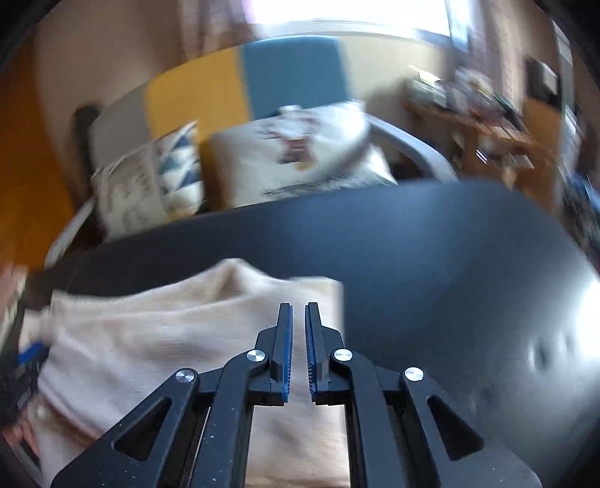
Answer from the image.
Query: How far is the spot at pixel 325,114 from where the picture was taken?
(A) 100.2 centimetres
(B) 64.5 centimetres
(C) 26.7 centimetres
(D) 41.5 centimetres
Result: (B)
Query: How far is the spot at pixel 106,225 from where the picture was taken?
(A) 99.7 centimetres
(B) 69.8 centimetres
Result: (B)
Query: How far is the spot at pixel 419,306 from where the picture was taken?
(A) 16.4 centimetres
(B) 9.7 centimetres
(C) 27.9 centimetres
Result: (A)
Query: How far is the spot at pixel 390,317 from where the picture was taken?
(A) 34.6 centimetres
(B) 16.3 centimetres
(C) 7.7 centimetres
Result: (B)
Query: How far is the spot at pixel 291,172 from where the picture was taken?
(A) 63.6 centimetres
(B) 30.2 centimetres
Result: (A)
